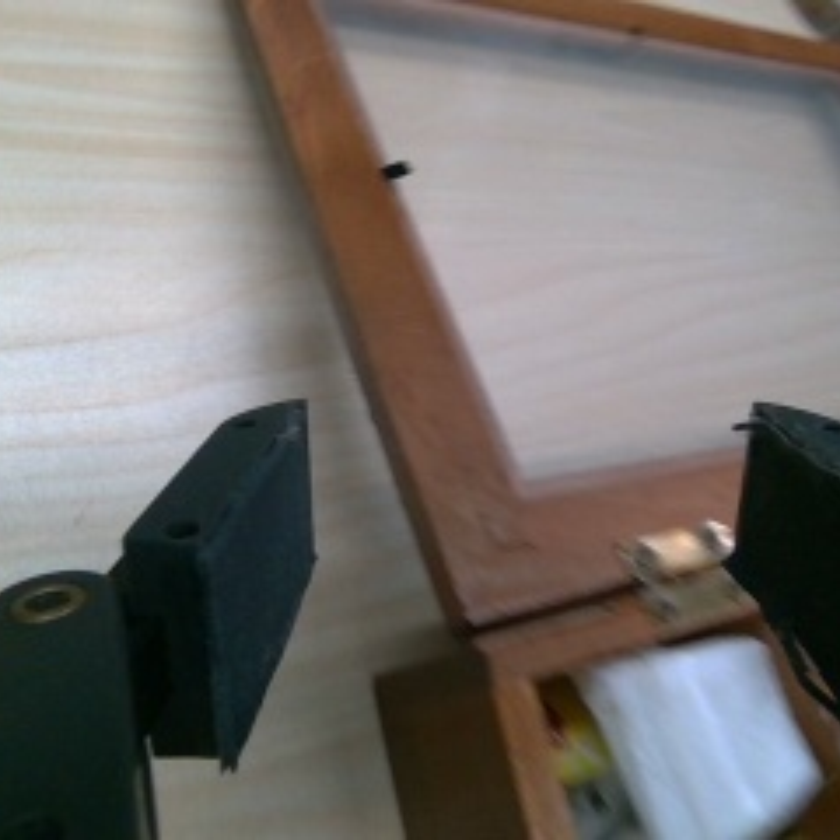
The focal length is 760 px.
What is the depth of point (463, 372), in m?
0.139
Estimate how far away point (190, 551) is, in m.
0.068
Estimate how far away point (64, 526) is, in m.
0.138
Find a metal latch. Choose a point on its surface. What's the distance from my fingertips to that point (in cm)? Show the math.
Where the fingertips would meet: pixel (529, 470), depth ≈ 11.4 cm
Metal latch: pixel (673, 558), depth ≈ 13.1 cm
Forward = object depth - fingertip depth = 13.1 - 11.4 = 1.7 cm
Right of the fingertips ≈ 2.6 cm
Down from the fingertips ≈ 1.6 cm
Total distance = sqrt(forward^2 + right^2 + down^2) = sqrt(1.7^2 + 2.6^2 + 1.6^2) = 3.5 cm
